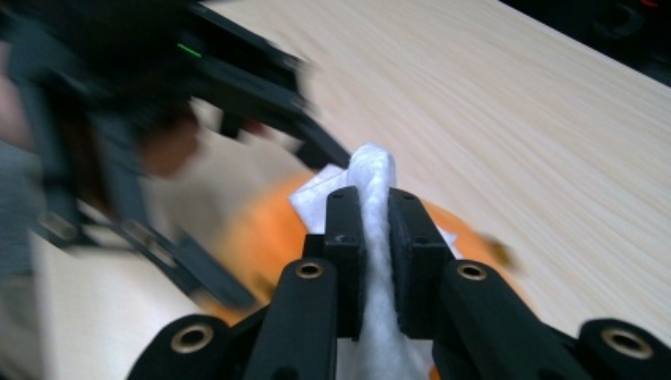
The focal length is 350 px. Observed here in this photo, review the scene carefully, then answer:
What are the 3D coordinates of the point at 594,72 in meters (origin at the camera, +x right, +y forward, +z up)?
(0.299, 0.394, 0.136)

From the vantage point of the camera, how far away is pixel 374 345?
76 mm

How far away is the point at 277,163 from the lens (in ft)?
0.910

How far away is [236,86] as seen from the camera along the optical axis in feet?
0.468

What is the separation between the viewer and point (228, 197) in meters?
0.253

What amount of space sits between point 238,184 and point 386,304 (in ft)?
0.666

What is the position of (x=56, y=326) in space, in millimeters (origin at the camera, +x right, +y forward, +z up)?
(-154, 189, -76)

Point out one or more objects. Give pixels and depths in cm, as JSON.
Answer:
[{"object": "plush toy", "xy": [261, 230], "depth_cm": 11.1}, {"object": "folded white wipe", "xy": [372, 170], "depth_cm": 11.3}]

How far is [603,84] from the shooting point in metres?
0.379

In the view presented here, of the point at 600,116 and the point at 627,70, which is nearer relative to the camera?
the point at 600,116

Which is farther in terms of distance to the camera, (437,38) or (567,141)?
(437,38)

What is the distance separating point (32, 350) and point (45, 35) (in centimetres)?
25.3

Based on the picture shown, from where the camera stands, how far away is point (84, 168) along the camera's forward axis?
12.4 centimetres

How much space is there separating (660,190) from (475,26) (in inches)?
11.37

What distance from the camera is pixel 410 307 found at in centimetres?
7.4

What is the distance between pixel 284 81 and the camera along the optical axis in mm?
163

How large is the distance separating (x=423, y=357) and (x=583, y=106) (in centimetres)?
37.9

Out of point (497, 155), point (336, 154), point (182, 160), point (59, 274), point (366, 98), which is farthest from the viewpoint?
point (366, 98)
